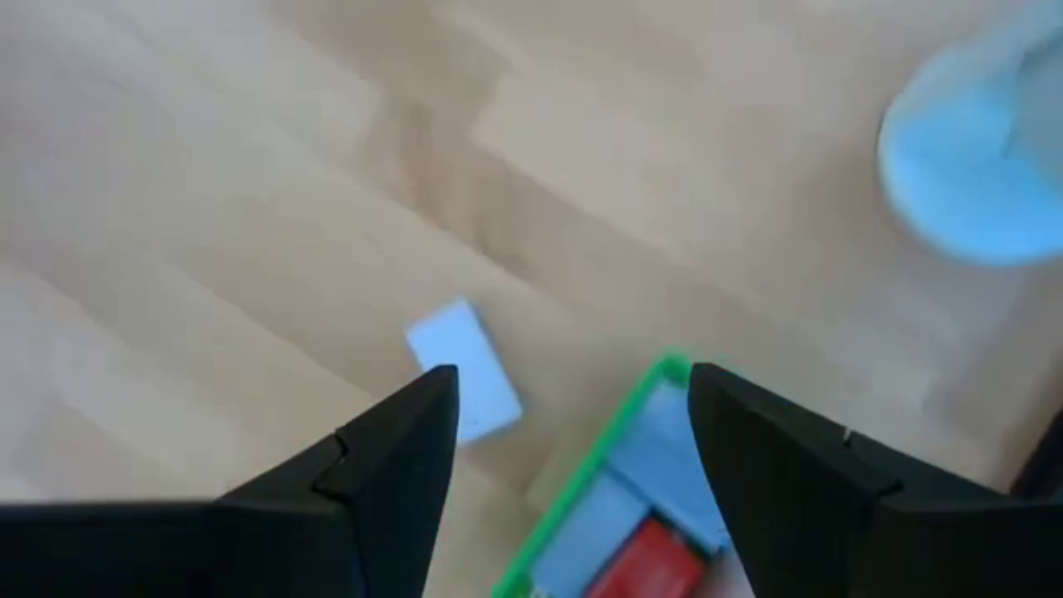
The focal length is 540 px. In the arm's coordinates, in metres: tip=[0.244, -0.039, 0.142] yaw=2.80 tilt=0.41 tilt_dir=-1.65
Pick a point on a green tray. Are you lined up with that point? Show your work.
Green tray: pixel (670, 371)
Spot straight below the gripper: (585, 344)
Gap right in the image ≈ 0.033 m
Gap up in the image ≈ -0.007 m
Image right, in the arm's axes = (cos(yaw), sin(yaw)) = (cos(2.80), sin(2.80)) = (-0.942, 0.335)
Image up, in the arm's axes = (-sin(yaw), cos(yaw)) = (-0.335, -0.942)
Move = gap right × image right + gap up × image up = 0.033 × (-0.942, 0.335) + (-0.007) × (-0.335, -0.942) = (-0.029, 0.018) m
Target = tip + move = (0.244, -0.039) + (-0.029, 0.018) = (0.215, -0.021) m
Distance to move = √((-0.029)² + 0.018²) = 0.034 m
Lined up (within 0.02 m)? 0.034 ≥ 0.02, so no
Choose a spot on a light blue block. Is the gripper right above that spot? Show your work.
Light blue block: pixel (444, 338)
Spot straight below the gripper: (585, 344)
Gap right in the image ≈ -0.068 m
Gap up in the image ≈ 0.003 m
Image right, in the arm's axes = (cos(yaw), sin(yaw)) = (cos(2.80), sin(2.80)) = (-0.942, 0.335)
Image up, in the arm's axes = (-sin(yaw), cos(yaw)) = (-0.335, -0.942)
Move = gap right × image right + gap up × image up = -0.068 × (-0.942, 0.335) + 0.003 × (-0.335, -0.942) = (0.063, -0.026) m
Target = tip + move = (0.244, -0.039) + (0.063, -0.026) = (0.307, -0.065) m
Distance to move = √(0.063² + (-0.026)²) = 0.068 m
Lined up (within 0.02 m)? 0.068 ≥ 0.02, so no
